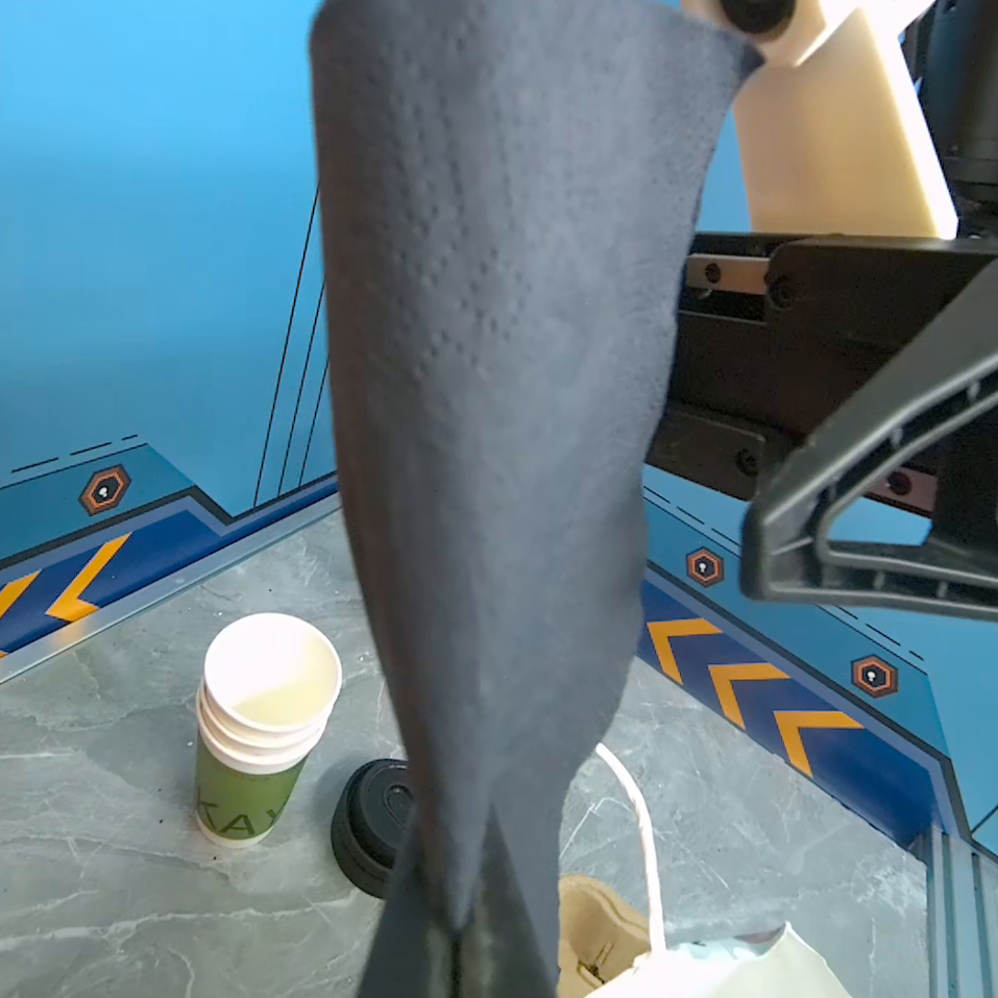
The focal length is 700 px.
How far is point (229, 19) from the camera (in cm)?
49.0
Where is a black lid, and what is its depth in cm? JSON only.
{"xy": [371, 814], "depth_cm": 51.4}
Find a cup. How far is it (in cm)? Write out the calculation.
Pixel: (267, 692)
Edge pixels: (197, 706), (311, 750)
Apparent span = √((311 − 197)² + (750 − 706)²) = 122 px
Real span ≈ 7.6 cm
Distance from the camera = focal length × real span ÷ apparent span = 700 × 7.6 ÷ 122 = 43.6 cm
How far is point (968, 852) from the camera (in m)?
0.738
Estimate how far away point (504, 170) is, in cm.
7.0
